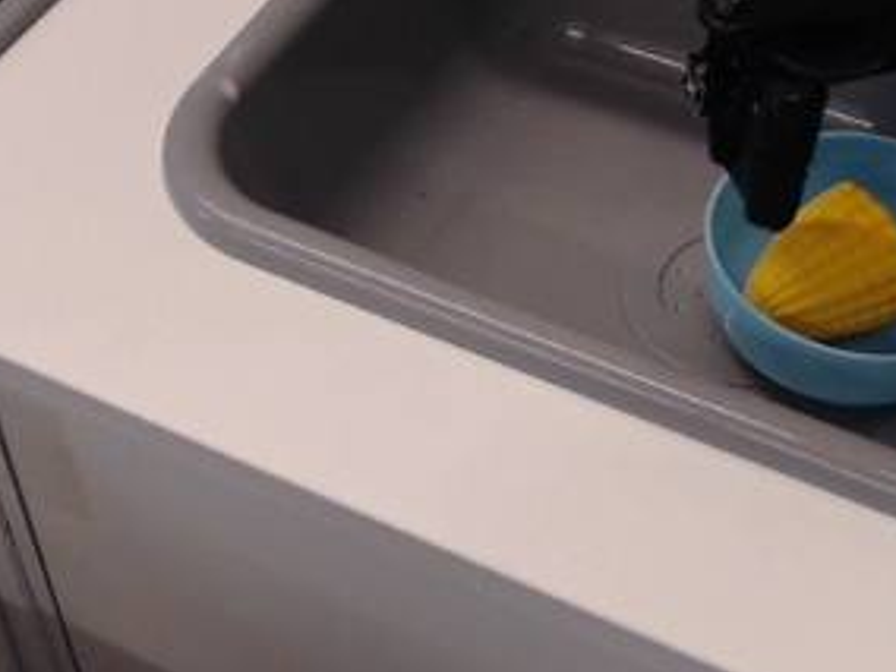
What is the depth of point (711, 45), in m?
0.396
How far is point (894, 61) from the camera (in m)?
0.416
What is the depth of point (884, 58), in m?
0.414
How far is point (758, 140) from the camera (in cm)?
40.6
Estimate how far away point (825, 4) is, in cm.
39.2
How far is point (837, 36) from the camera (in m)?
0.412
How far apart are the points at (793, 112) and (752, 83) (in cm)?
1.0
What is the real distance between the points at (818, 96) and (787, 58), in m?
0.010
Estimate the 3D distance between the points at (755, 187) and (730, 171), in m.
0.026
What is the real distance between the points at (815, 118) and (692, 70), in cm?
2.8
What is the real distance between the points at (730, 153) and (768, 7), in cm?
5.9
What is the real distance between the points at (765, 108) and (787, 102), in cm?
0.5
